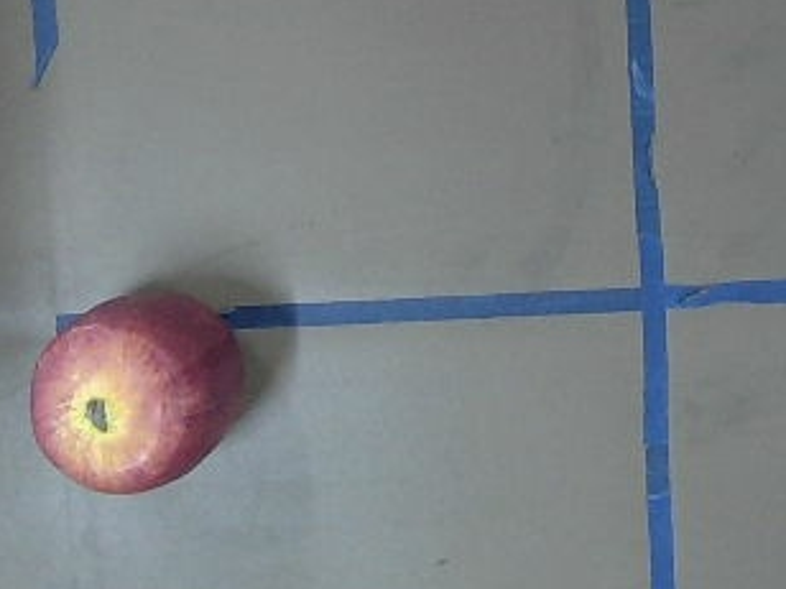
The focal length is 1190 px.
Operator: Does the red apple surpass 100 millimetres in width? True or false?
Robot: false
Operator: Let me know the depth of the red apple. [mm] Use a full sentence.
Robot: The camera sees the red apple at a depth of 433 millimetres.
